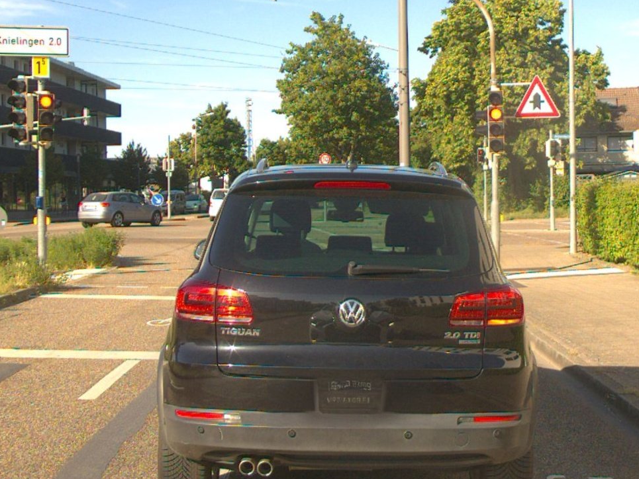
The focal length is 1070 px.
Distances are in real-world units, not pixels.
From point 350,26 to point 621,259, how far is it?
49.4 metres

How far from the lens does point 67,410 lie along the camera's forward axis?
7644mm

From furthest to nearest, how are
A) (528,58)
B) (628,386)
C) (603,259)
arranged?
(528,58) > (603,259) > (628,386)

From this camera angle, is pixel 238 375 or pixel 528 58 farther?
pixel 528 58

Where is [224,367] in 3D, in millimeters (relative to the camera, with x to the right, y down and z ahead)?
(-425, 543, 4838)

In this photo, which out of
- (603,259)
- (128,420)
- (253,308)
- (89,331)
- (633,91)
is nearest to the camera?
(253,308)

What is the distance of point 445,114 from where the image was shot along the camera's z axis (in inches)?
2008

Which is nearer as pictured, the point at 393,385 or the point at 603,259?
the point at 393,385

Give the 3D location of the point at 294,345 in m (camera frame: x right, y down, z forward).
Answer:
(-0.10, 0.44, 4.69)

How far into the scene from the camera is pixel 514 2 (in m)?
49.2

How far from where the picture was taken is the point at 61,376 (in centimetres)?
911

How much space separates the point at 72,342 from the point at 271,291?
22.4 feet

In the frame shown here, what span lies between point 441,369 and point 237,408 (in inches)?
35.4

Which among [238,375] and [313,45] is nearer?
[238,375]

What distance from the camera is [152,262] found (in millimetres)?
23432

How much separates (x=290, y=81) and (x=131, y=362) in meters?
60.0

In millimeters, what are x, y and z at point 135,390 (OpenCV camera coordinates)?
(-1443, 1122, 8544)

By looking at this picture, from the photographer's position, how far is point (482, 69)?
4888cm

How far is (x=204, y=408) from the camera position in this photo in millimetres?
4700

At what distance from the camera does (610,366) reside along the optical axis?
897 cm

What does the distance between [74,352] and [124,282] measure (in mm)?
8283

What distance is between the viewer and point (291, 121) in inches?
2649

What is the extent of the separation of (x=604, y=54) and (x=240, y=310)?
160ft
